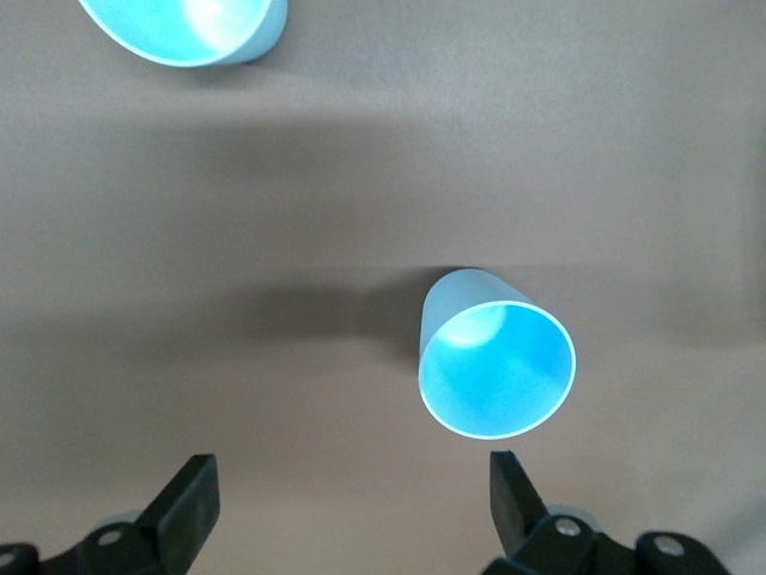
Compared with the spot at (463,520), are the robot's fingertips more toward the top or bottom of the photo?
top
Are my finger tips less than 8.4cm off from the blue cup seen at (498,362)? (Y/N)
N
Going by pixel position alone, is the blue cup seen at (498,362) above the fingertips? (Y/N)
Y
